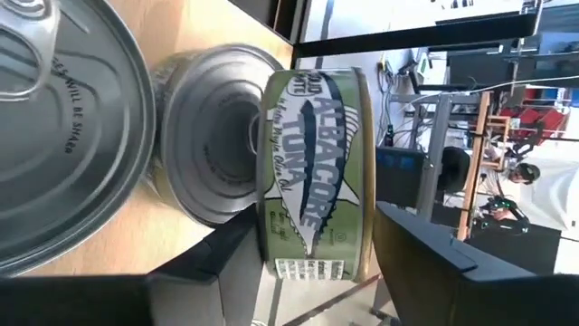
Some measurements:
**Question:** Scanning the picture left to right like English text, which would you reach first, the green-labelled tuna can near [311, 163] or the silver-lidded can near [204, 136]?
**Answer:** the silver-lidded can

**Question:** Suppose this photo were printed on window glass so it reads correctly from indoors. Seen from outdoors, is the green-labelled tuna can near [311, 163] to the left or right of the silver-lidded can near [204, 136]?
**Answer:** left

